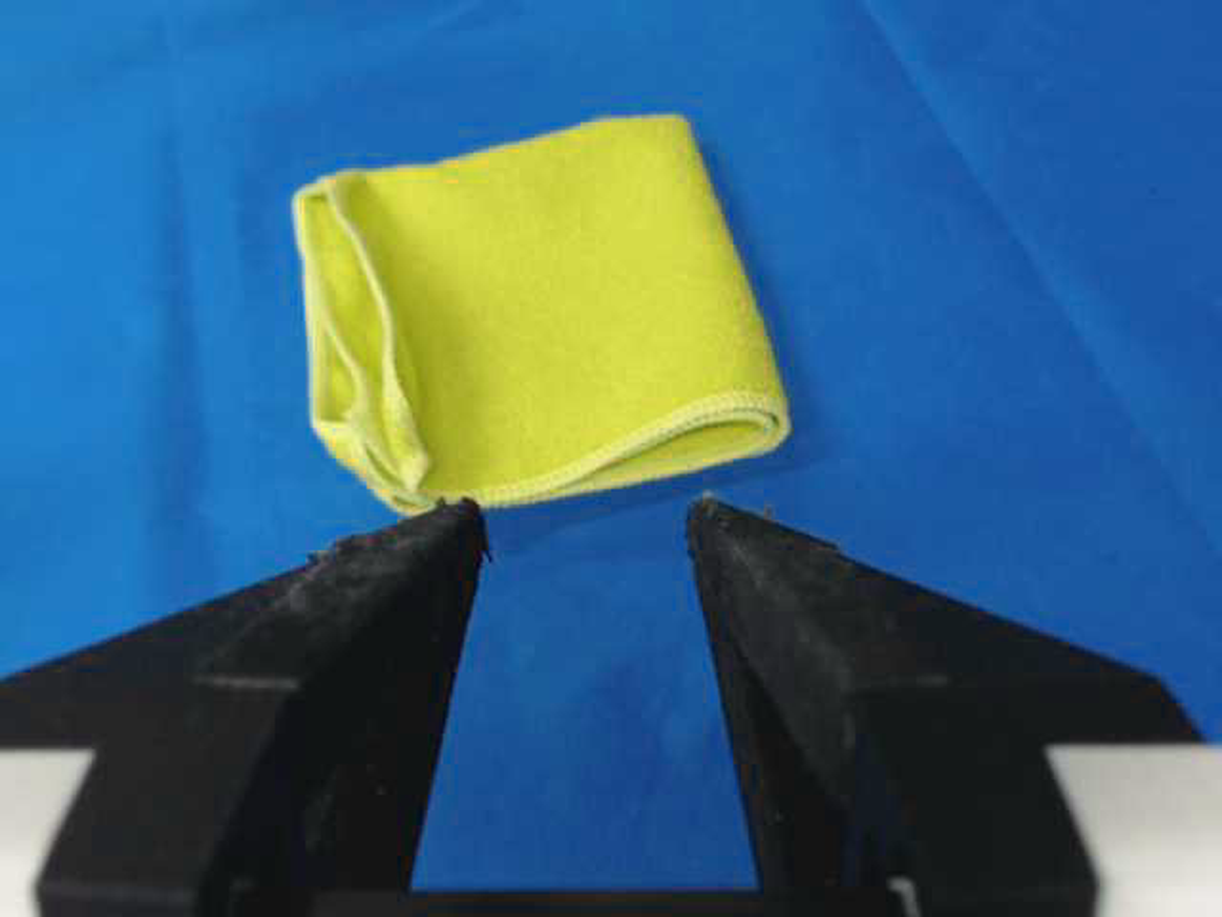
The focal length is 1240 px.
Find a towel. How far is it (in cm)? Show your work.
Location: (537, 329)
Edge pixels: (309, 363), (745, 275)
Size in pixels = sqrt((745 - 309)^2 + (363 - 275)^2) = 445 px
True size: about 14.4 cm
Distance = focal length * true size / size in pixels = 1240 * 14.4 / 445 = 40.1 cm
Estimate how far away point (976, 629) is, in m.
0.10
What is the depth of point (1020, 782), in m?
0.08
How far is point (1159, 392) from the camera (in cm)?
36.6
